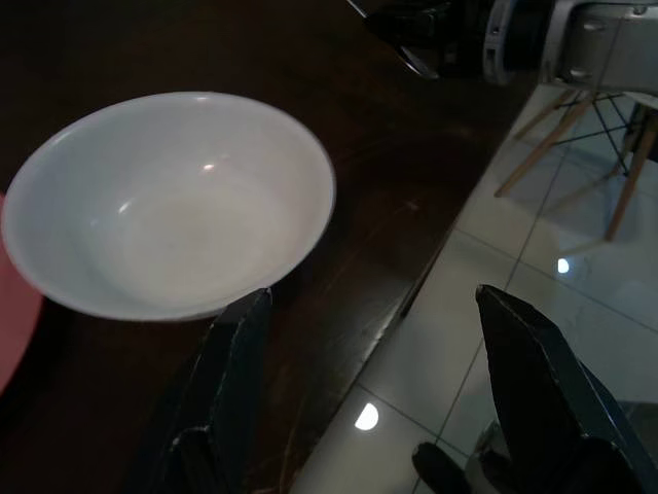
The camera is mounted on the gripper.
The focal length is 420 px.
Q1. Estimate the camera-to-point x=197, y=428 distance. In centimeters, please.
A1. 6.5 cm

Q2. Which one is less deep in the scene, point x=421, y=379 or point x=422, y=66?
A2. Point x=422, y=66

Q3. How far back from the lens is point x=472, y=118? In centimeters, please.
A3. 33.4 cm

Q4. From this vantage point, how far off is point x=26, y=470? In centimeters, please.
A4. 17.9 cm

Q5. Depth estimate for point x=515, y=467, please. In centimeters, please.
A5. 8.1 cm

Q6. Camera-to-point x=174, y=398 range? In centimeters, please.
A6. 7.0 cm

